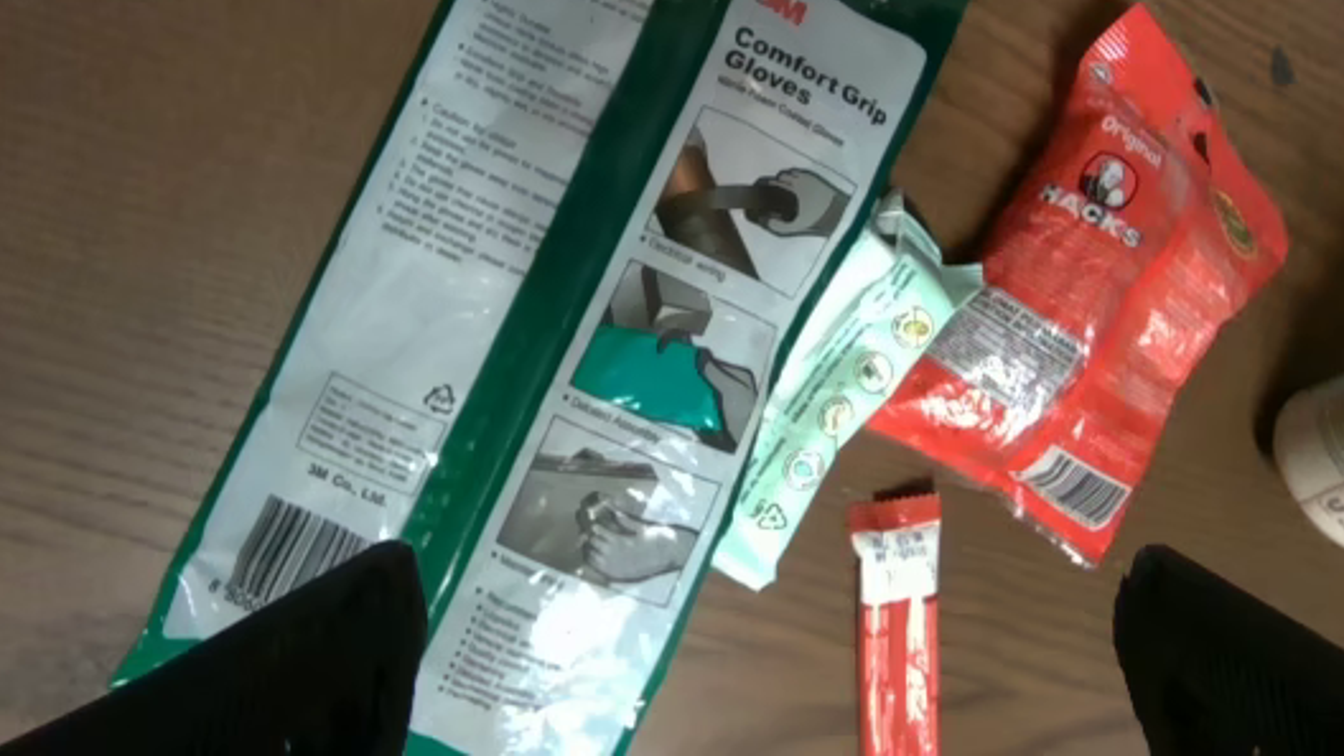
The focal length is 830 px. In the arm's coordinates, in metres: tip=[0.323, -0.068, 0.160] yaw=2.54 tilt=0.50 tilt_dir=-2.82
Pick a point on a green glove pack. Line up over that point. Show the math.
Green glove pack: pixel (670, 82)
Spot straight below the gripper: (602, 389)
Error right in the picture ≈ 0.019 m
Error up in the picture ≈ 0.085 m
Picture right, in the arm's axes = (cos(yaw), sin(yaw)) = (cos(2.54), sin(2.54)) = (-0.824, 0.566)
Picture up, in the arm's axes = (-sin(yaw), cos(yaw)) = (-0.566, -0.824)
Move = error right × picture right + error up × picture up = 0.019 × (-0.824, 0.566) + 0.085 × (-0.566, -0.824) = (-0.064, -0.059) m
Goal = tip + move = (0.323, -0.068) + (-0.064, -0.059) = (0.259, -0.127) m
Length of the move = √((-0.064)² + (-0.059)²) = 0.087 m
Lined up already (within 0.02 m)? 0.087 ≥ 0.02, so no
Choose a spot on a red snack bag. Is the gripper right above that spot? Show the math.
Red snack bag: pixel (1134, 248)
Spot straight below the gripper: (602, 389)
Error right in the picture ≈ 0.165 m
Error up in the picture ≈ 0.041 m
Picture right, in the arm's axes = (cos(yaw), sin(yaw)) = (cos(2.54), sin(2.54)) = (-0.824, 0.566)
Picture up, in the arm's axes = (-sin(yaw), cos(yaw)) = (-0.566, -0.824)
Move = error right × picture right + error up × picture up = 0.165 × (-0.824, 0.566) + 0.041 × (-0.566, -0.824) = (-0.159, 0.060) m
Goal = tip + move = (0.323, -0.068) + (-0.159, 0.060) = (0.164, -0.008) m
Length of the move = √((-0.159)² + 0.060²) = 0.170 m
Lined up (within 0.02 m)? 0.170 ≥ 0.02, so no
